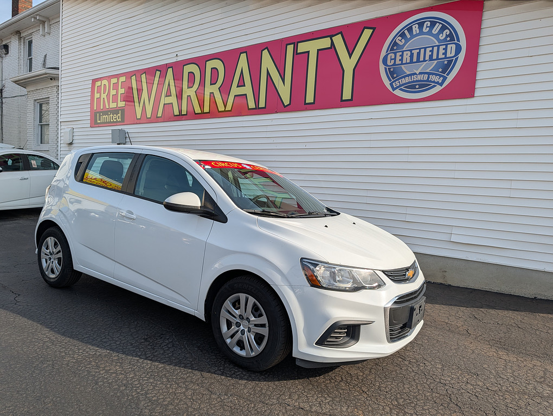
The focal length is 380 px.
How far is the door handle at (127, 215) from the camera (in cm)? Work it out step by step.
Endpoints: (119, 211), (136, 218)
Real size ≈ 15.5 cm
Size in pixels = √((136 - 119)² + (218 - 211)²) = 18 px
Depth = focal length × real size / size in pixels = 380 × 15.5 / 18 = 327.2 cm
